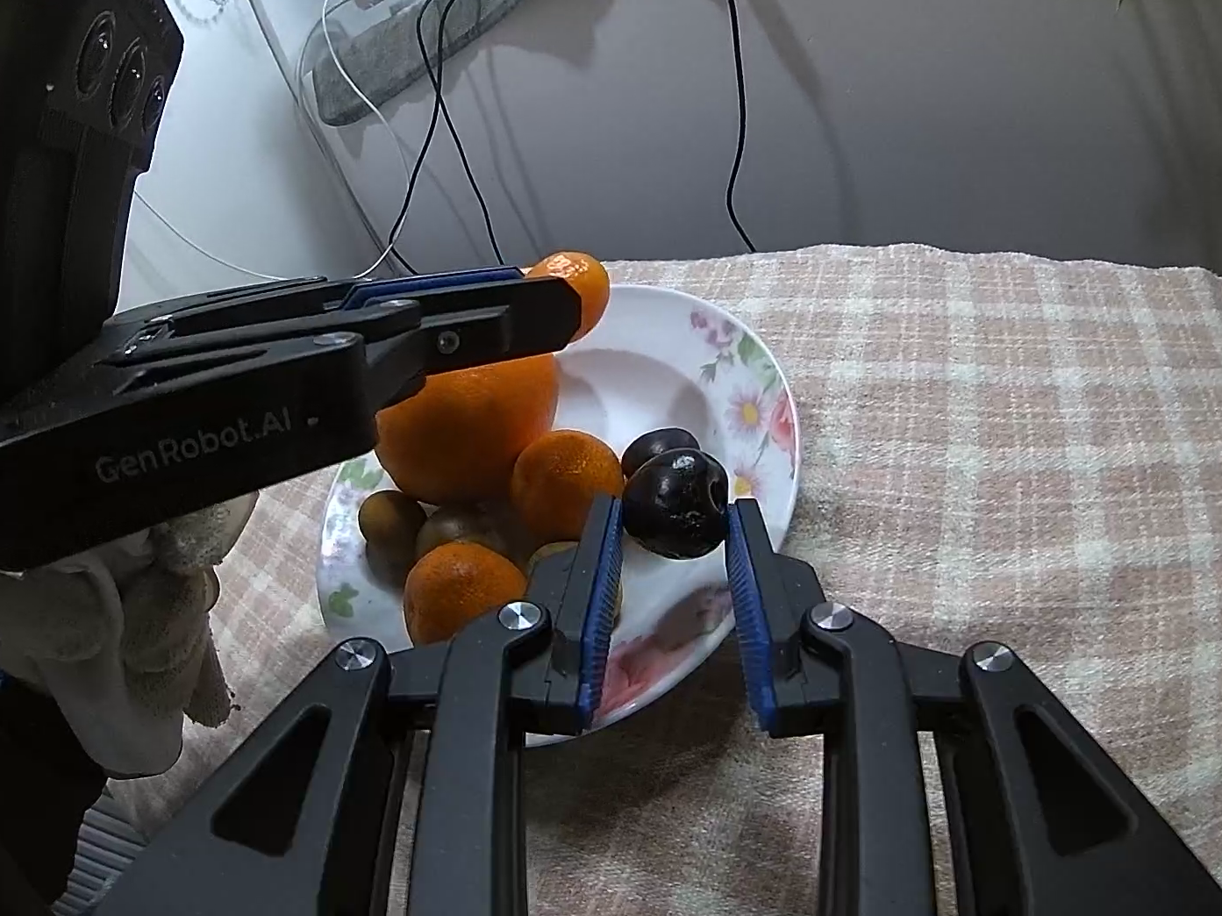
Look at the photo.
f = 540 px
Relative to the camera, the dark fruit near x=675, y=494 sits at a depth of 113 millimeters.
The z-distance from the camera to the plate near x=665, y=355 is 206 millimeters.
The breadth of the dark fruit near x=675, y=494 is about 23 millimeters.
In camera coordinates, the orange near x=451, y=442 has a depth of 161 millimeters.
